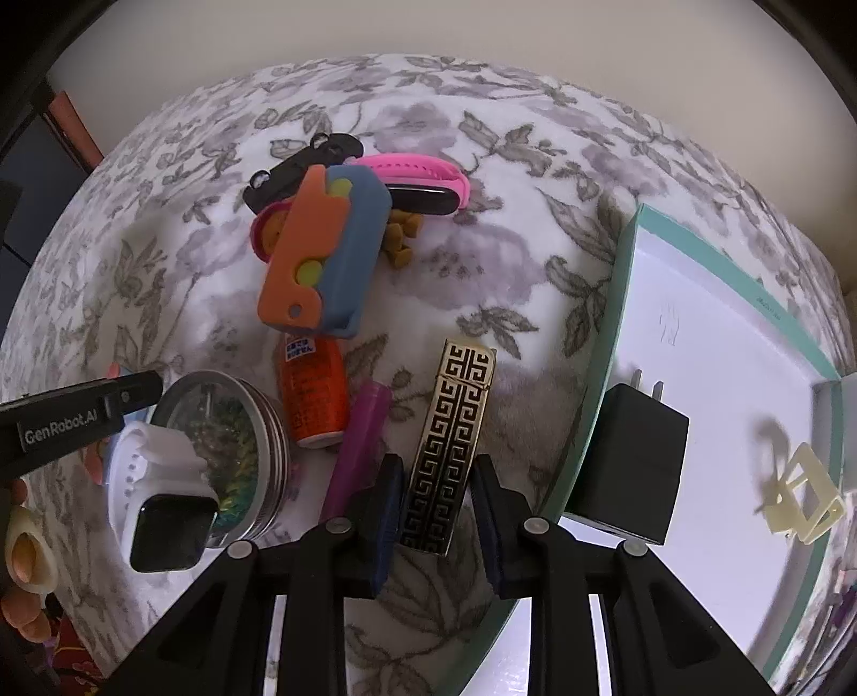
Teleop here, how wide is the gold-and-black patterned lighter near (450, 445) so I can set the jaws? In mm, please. Around 20 mm, I'd say.
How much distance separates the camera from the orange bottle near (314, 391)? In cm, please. About 12 cm.
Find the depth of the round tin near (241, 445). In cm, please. Looks like 10 cm.
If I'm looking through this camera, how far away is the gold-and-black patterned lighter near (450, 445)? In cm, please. 11 cm or so.
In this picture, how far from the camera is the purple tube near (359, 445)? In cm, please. Close to 11 cm.
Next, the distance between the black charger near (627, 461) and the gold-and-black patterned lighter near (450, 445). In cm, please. Just about 6 cm.
